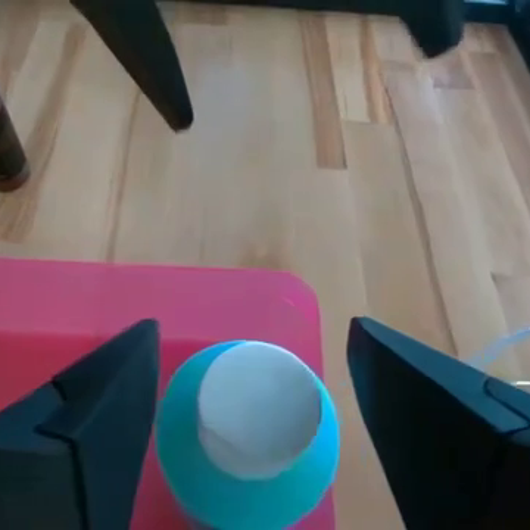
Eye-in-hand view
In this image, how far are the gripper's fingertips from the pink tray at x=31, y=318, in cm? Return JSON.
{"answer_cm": 19.8}
